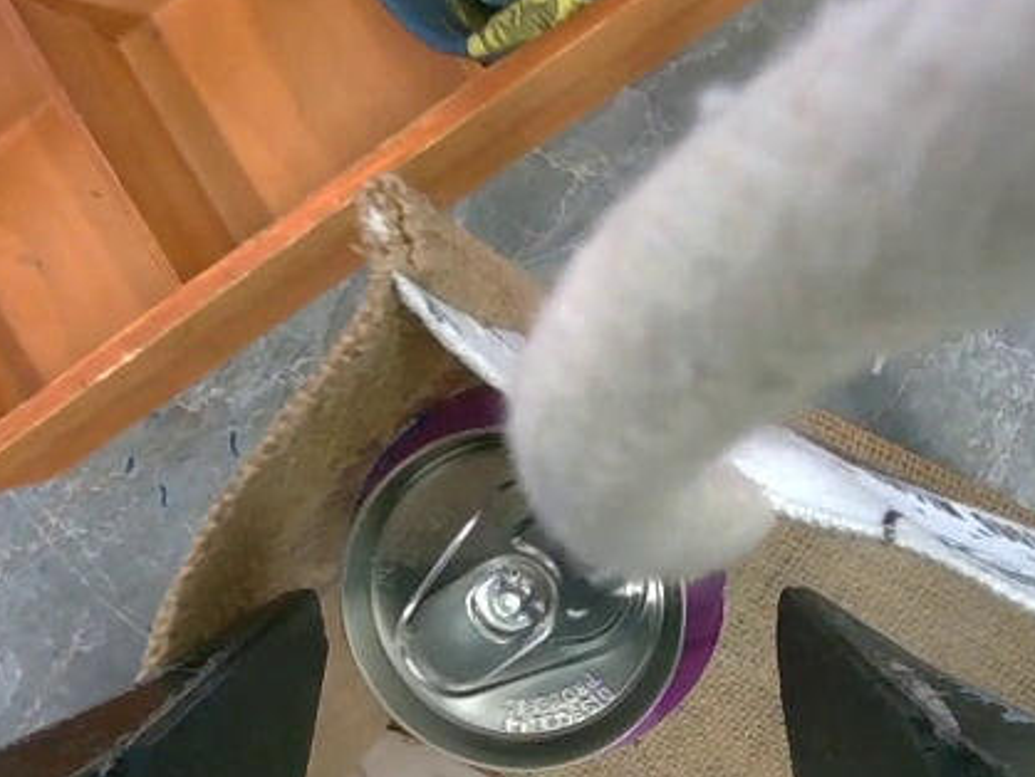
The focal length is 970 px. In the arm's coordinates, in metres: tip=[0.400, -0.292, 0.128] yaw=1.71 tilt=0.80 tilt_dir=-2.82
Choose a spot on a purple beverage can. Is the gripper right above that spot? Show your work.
Purple beverage can: at (496, 637)
Where the gripper would land: (544, 610)
Offset right in the image ≈ -0.006 m
Offset up in the image ≈ -0.003 m
Image right, in the arm's axes = (cos(yaw), sin(yaw)) = (cos(1.71), sin(1.71)) = (-0.139, 0.990)
Image up, in the arm's axes = (-sin(yaw), cos(yaw)) = (-0.990, -0.139)
Move = offset right × image right + offset up × image up = -0.006 × (-0.139, 0.990) + (-0.003) × (-0.990, -0.139) = (0.004, -0.006) m
Goal = tip + move = (0.400, -0.292) + (0.004, -0.006) = (0.404, -0.298) m
Length of the move = √(0.004² + (-0.006)²) = 0.007 m
Lined up (within 0.02 m)? 0.007 < 0.02, so yes
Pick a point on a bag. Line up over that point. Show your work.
Bag: at (1011, 681)
Where the gripper would land: (544, 610)
Offset right in the image ≈ 0.099 m
Offset up in the image ≈ -0.040 m
Image right, in the arm's axes = (cos(yaw), sin(yaw)) = (cos(1.71), sin(1.71)) = (-0.139, 0.990)
Image up, in the arm's axes = (-sin(yaw), cos(yaw)) = (-0.990, -0.139)
Move = offset right × image right + offset up × image up = 0.099 × (-0.139, 0.990) + (-0.040) × (-0.990, -0.139) = (0.026, 0.104) m
Goal = tip + move = (0.400, -0.292) + (0.026, 0.104) = (0.426, -0.188) m
Length of the move = √(0.026² + 0.104²) = 0.107 m
Lined up to begin with (within 0.02 m)? 0.107 ≥ 0.02, so no
